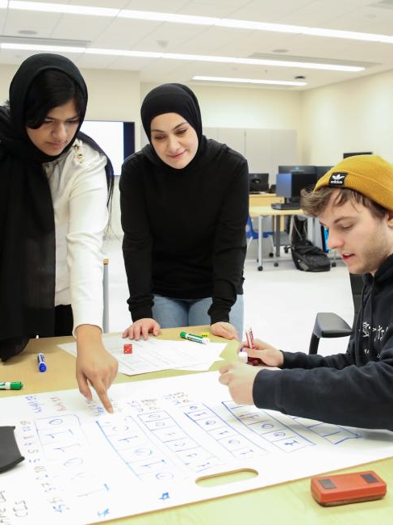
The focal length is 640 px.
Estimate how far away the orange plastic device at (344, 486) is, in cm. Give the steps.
Endpoints: (311, 493), (385, 483)
True size ≈ 10.3 cm
Size in the image = √((385 − 311)² + (493 − 483)²) = 75 px
Depth = focal length × true size ÷ size in the image = 640 × 10.3 ÷ 75 = 87.9 cm
